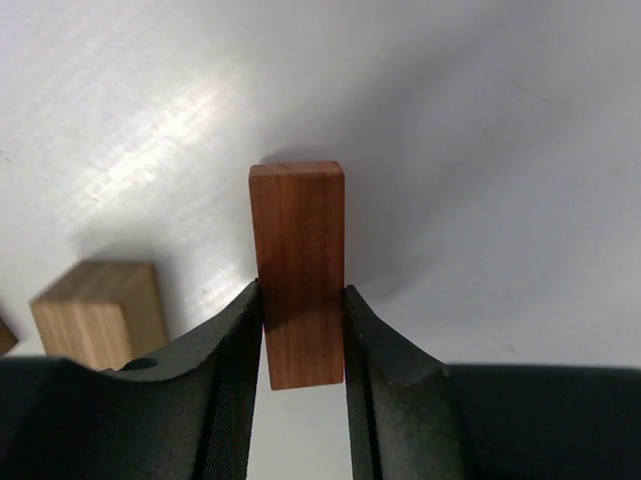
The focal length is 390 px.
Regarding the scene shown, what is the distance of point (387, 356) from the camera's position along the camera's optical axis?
80 mm

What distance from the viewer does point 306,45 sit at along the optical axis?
12.0cm

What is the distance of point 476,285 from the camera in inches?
6.15

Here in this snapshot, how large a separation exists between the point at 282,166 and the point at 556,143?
94 mm

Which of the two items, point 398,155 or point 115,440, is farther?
point 398,155

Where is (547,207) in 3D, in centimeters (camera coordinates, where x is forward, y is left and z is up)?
(14.3, -8.4, 1.3)

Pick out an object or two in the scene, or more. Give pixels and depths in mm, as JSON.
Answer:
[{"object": "reddish-brown wooden cuboid", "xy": [297, 250], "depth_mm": 130}, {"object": "tan cube", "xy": [100, 312], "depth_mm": 127}]

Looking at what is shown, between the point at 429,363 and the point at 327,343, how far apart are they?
2.99 inches

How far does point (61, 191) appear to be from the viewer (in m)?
0.139

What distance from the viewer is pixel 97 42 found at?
0.119 m

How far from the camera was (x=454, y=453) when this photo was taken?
34mm

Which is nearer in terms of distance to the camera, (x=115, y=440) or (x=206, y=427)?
(x=115, y=440)

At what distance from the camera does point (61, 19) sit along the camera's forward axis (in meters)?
0.116

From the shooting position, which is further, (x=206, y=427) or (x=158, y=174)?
(x=158, y=174)

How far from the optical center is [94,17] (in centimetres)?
11.6

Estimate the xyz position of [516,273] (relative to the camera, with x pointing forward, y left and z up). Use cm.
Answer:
(15.4, -7.8, -1.2)

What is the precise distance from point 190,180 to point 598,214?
0.490 feet
